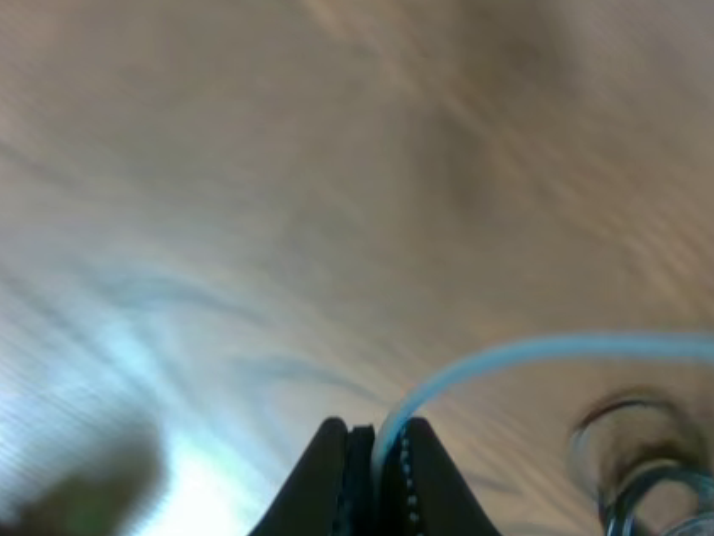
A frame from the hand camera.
the spot at (102, 67) z-depth (centimetres)	34.8
line length the spot at (541, 192) to the spot at (362, 326) (centimetres)	16.1
the spot at (239, 307) / the spot at (655, 21) distance (centimetres)	37.0
camera depth of the spot at (375, 44) (centimetres)	37.1
lens-to-spot at (541, 192) distance (centimetres)	39.1
the spot at (239, 307) depth (centimetres)	36.4
distance camera to the spot at (287, 184) (centimetres)	36.6
